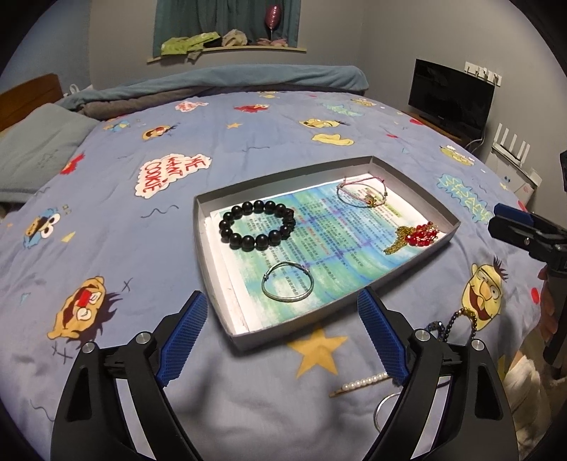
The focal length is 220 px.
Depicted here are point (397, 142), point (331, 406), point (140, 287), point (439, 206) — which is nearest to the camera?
point (331, 406)

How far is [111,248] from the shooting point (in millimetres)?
225

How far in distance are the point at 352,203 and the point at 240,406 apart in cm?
27.5

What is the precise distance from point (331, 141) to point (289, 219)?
0.993 ft

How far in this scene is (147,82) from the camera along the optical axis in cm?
77.0

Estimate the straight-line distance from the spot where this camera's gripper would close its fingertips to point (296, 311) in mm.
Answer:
62

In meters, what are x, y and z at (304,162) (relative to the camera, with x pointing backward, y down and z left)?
(-0.382, -0.130, -0.037)

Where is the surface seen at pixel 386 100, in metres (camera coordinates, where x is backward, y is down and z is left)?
(-1.725, -1.357, -1.035)

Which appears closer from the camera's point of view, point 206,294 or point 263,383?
point 263,383

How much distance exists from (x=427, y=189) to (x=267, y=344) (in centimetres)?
37.8

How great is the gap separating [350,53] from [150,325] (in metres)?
2.935

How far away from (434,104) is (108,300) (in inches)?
76.45

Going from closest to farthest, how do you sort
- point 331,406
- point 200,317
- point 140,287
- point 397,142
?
point 200,317 < point 331,406 < point 140,287 < point 397,142

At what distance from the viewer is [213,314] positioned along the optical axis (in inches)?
7.09

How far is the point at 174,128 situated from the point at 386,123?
710mm

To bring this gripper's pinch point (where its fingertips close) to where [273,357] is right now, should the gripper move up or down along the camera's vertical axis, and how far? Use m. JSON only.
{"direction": "down", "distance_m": 0.064}

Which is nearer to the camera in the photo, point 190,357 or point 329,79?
point 190,357

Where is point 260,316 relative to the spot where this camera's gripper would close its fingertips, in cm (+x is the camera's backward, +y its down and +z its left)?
(-4.7, 3.6, 1.9)

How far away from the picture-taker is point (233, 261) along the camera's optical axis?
0.223 m

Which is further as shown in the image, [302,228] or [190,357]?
[302,228]

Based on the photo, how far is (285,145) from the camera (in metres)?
0.437

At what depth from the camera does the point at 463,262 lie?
21.2 centimetres

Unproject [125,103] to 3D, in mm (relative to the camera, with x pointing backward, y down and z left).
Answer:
(-726, -656, 792)

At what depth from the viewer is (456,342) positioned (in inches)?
6.25

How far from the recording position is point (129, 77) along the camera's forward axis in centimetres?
129.6

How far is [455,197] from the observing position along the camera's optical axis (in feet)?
1.085

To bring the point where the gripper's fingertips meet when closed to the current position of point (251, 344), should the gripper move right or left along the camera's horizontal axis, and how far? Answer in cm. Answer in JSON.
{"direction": "left", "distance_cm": 2.5}
